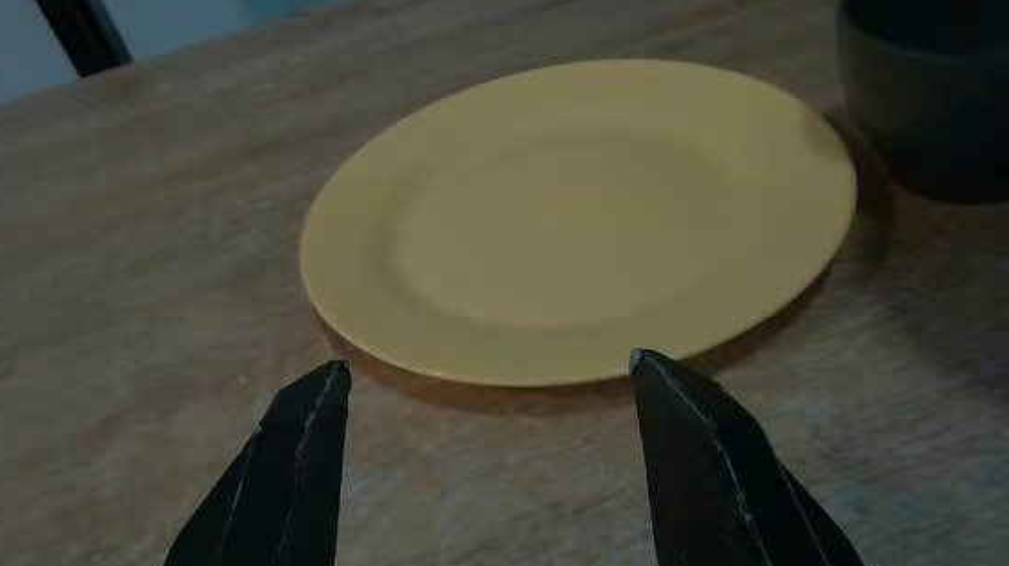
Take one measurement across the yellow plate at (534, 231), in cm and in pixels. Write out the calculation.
Physical size ≈ 19.7 cm
Edges: (301, 278), (854, 167)
Apparent size = √((854 − 301)² + (278 − 167)²) = 564 px
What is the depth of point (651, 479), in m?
0.100
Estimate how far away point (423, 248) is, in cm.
29.8
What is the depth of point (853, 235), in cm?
24.8
